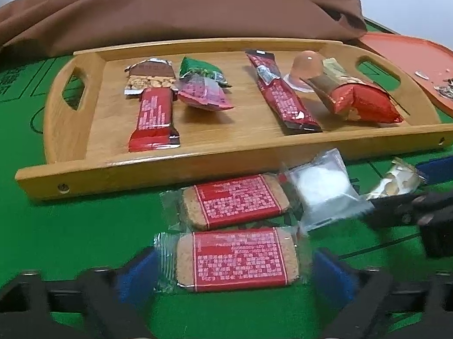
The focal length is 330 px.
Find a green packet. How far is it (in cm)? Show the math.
Pixel: (188, 67)
Edges: (180, 66), (224, 76)
Size in pixels = √((224 − 180)² + (76 − 66)²) = 45 px
True size ≈ 4.4 cm
Depth = focal length × true size / size in pixels = 330 × 4.4 / 45 = 32.3 cm
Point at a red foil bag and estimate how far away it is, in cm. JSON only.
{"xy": [275, 91], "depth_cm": 30.0}
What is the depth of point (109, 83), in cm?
32.2
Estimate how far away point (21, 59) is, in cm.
41.1
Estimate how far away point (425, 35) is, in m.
1.158
